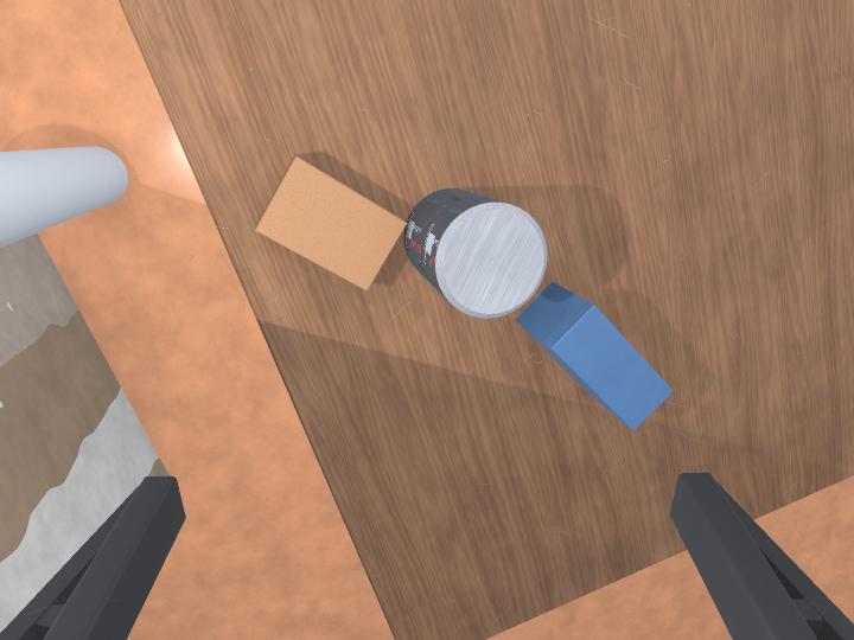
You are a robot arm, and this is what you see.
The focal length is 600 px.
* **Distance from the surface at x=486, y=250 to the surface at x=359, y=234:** 0.10m
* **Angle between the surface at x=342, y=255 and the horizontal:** 0°
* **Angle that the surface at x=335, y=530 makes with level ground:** 0°
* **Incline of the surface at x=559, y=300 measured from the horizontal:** 90°
